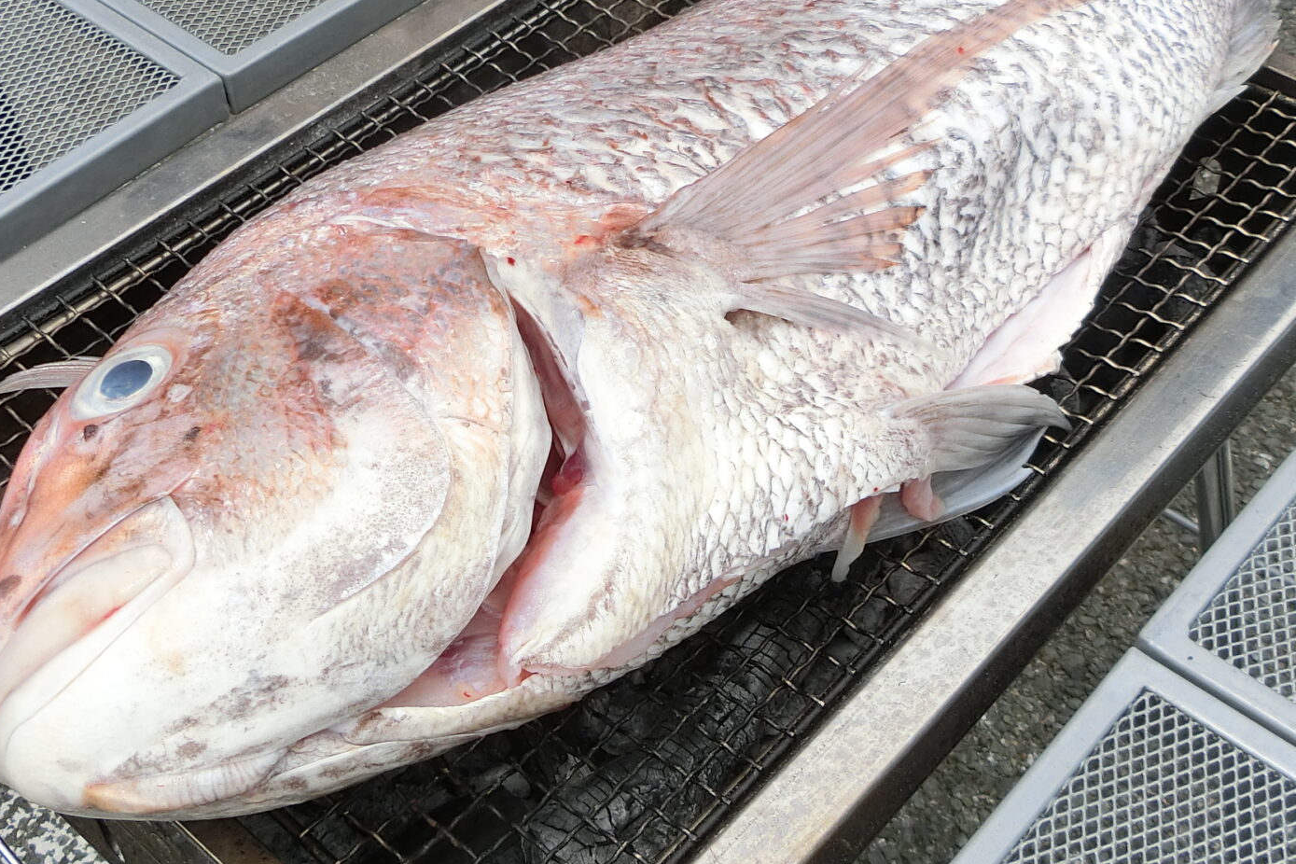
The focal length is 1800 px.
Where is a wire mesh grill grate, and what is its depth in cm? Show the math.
Location: (746, 678)
Opposite edges: (257, 822), (1272, 81)
Span in the image = sqrt((1272 - 257)^2 + (822 - 81)^2) = 1257 px
Physical span ≈ 49.4 cm
Depth = focal length * physical span / span in the image = 1800 * 49.4 / 1257 = 70.7 cm
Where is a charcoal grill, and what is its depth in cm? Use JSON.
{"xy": [615, 798], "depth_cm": 66.4}
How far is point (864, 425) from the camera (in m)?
0.672
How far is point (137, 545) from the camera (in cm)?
51.0
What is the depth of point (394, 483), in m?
0.537
